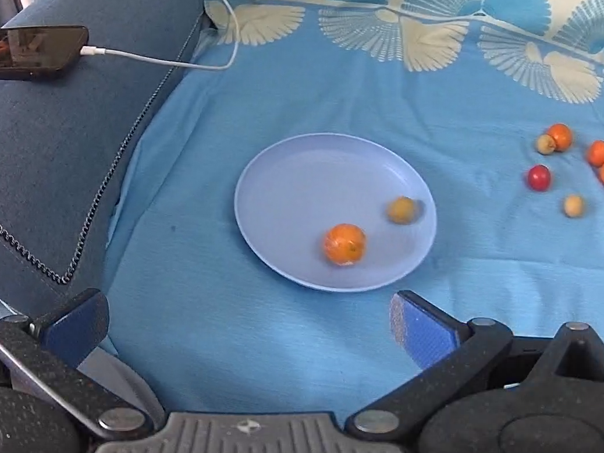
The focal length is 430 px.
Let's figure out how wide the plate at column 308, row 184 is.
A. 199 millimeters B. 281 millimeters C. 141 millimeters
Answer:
A.
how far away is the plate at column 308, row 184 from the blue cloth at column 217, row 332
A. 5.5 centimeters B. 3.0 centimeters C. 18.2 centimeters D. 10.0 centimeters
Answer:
C.
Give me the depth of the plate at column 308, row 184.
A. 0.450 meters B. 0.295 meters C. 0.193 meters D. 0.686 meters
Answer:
A.
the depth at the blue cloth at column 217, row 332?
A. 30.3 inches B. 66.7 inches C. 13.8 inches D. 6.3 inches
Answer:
C.
